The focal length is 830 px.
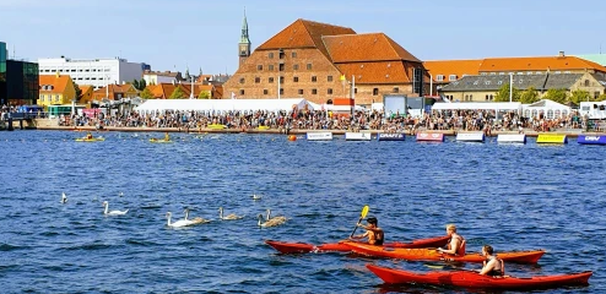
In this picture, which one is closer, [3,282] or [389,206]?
[3,282]

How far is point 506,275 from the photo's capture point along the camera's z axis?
22.4 meters

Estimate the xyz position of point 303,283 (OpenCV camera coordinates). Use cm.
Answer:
(1, 341, 2072)

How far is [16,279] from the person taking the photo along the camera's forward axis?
800 inches

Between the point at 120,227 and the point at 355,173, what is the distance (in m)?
23.6

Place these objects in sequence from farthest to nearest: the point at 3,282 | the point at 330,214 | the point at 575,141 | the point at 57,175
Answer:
the point at 575,141, the point at 57,175, the point at 330,214, the point at 3,282

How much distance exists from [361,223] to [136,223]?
8.18m

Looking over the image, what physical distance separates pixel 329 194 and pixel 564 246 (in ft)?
48.3

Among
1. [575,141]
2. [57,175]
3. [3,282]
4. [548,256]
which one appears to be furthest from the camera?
[575,141]

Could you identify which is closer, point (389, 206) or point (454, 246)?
point (454, 246)

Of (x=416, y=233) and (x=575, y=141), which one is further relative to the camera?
(x=575, y=141)

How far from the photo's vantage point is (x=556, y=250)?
26.6 meters

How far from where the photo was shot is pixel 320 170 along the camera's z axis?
2051 inches

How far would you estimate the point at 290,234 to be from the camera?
1124 inches

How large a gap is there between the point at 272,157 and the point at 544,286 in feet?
144

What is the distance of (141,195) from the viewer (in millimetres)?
39207

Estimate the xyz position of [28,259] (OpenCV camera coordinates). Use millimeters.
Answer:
(-7790, 3192, 23071)

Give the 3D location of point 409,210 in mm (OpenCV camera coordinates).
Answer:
(4407, 2655, 35335)

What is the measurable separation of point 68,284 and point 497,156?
50510 mm

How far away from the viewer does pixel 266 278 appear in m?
21.2

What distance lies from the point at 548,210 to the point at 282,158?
29013 mm

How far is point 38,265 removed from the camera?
73.1ft

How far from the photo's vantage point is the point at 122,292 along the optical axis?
19.2 metres
